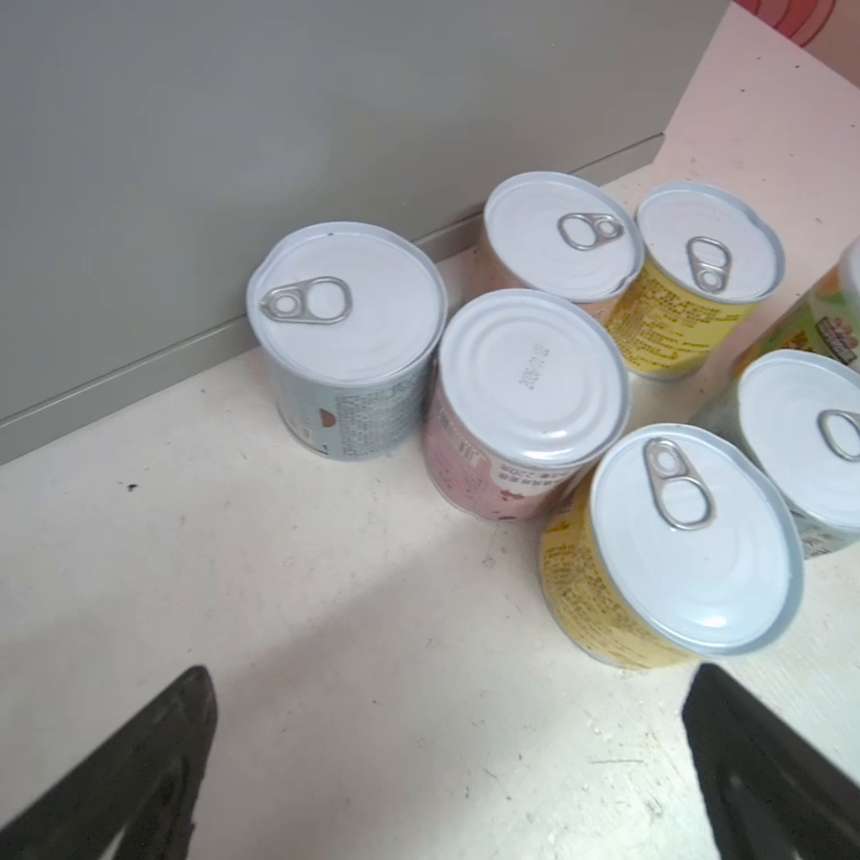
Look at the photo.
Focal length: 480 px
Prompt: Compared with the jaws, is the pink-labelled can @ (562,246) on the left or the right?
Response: Right.

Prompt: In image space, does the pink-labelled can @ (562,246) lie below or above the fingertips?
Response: Above.

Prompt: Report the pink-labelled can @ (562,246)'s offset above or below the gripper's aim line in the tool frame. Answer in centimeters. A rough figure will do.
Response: 6 cm up.

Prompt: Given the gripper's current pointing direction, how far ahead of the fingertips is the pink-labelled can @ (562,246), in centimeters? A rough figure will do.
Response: ~17 cm.

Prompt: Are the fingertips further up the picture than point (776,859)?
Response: Yes.

